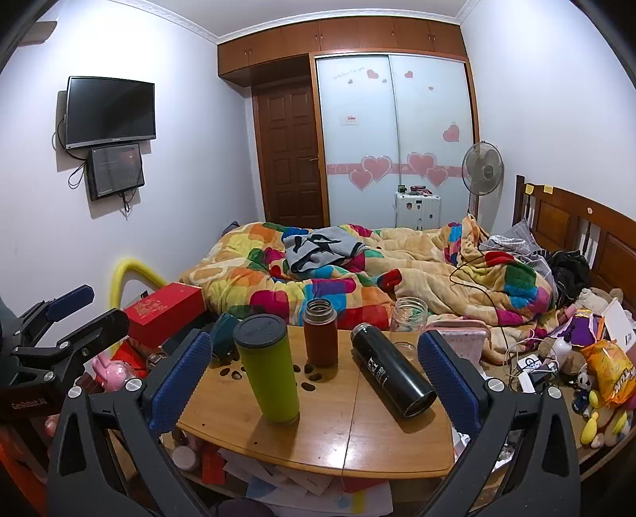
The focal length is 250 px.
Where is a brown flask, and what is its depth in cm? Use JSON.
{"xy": [320, 332], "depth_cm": 41.4}
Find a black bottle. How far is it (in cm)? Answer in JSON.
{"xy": [392, 376], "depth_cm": 34.6}
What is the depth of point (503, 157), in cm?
138.7
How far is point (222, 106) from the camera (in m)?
2.145
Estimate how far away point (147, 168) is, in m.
1.335
